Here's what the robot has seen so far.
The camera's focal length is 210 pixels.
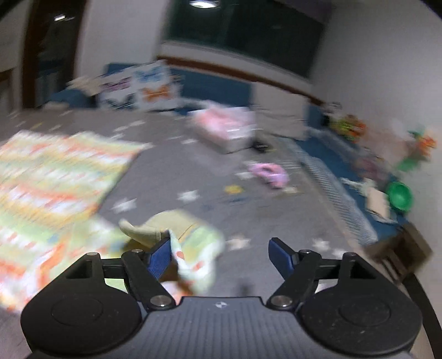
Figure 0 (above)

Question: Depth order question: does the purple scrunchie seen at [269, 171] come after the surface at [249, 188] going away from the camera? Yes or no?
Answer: Yes.

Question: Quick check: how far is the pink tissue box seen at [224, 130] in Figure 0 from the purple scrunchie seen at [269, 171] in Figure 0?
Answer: 125 mm.

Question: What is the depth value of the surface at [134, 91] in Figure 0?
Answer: 1280 mm.

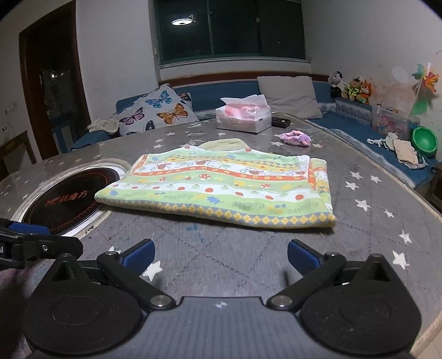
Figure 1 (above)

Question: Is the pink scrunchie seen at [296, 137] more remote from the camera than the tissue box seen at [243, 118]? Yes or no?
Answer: No.

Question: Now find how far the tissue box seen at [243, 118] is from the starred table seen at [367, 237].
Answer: 383 mm.

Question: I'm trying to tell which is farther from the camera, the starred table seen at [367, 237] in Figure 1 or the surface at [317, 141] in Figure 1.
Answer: The surface at [317, 141] in Figure 1.

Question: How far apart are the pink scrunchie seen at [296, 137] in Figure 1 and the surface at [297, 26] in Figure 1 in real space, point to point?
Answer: 3044 mm.

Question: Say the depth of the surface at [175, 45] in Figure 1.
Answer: 2099 mm.

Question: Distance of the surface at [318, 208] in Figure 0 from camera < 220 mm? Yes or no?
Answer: No.

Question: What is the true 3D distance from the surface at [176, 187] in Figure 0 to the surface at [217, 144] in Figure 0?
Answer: 172 mm.

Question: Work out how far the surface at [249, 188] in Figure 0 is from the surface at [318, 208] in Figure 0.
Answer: 135 mm.

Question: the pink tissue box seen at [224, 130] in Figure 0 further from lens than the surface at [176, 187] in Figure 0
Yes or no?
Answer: Yes.

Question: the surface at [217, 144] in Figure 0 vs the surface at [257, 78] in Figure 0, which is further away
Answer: The surface at [257, 78] in Figure 0.

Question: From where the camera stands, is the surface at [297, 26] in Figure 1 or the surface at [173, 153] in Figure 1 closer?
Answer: The surface at [173, 153] in Figure 1.

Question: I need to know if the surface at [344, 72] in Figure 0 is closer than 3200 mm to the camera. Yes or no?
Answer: Yes.

